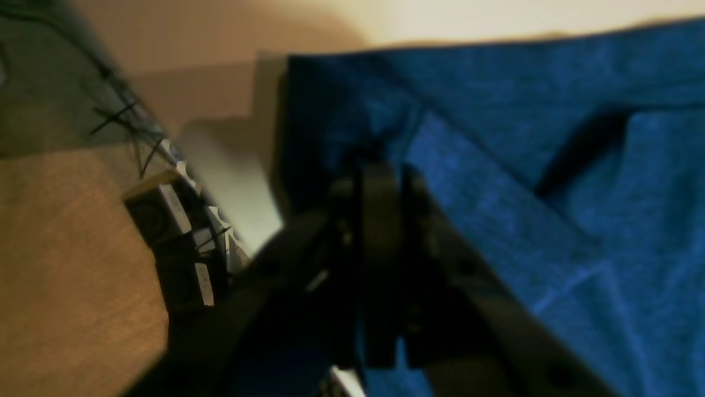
Input: How far is the surface at (656, 378) from where the picture was taken?
[A] 17.2 centimeters [B] 8.3 centimeters [C] 35.7 centimeters
Output: A
Input: Depth reading at the surface at (457, 174)?
[A] 15.0 centimeters [B] 10.1 centimeters
Output: A
Input: If you stretched a string from the surface at (390, 77) straight to the surface at (10, 82), how long would it be?
[A] 87.7 centimeters [B] 19.9 centimeters [C] 32.6 centimeters [D] 53.4 centimeters
Output: A
Input: Between the surface at (390, 77) and the surface at (10, 82), what's closest to the camera?
[A] the surface at (390, 77) [B] the surface at (10, 82)
Output: A
Input: Is it the surface at (268, 155) or the surface at (548, 385) that's closer to the camera?
[A] the surface at (268, 155) [B] the surface at (548, 385)
Output: B
